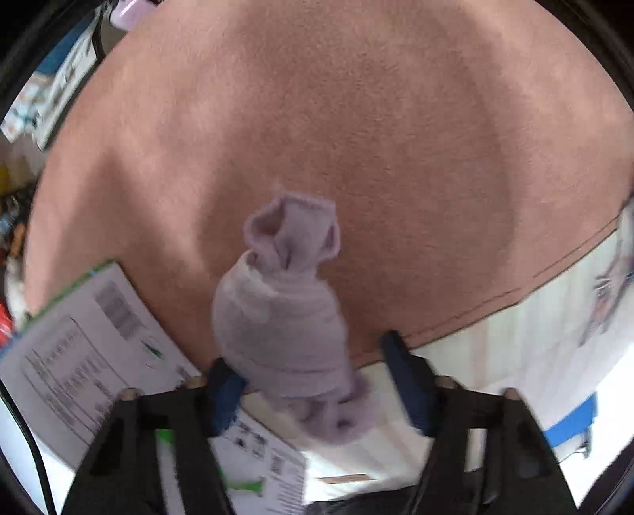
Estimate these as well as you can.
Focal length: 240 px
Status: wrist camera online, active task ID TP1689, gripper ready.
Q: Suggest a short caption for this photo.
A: Gripper reaching for a bundled piece of cloth
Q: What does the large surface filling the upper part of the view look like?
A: It is a soft, brownish-pink fabric surface with a stitched edge.
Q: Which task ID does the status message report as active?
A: The active task ID is TP1689.
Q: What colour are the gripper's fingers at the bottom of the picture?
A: Black with dark blue tips
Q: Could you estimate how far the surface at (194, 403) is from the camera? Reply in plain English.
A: That's 2.7 inches.
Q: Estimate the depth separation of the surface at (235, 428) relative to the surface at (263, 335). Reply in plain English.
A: Close to 2.8 inches.
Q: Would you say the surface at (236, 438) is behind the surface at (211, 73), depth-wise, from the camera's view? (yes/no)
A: Yes
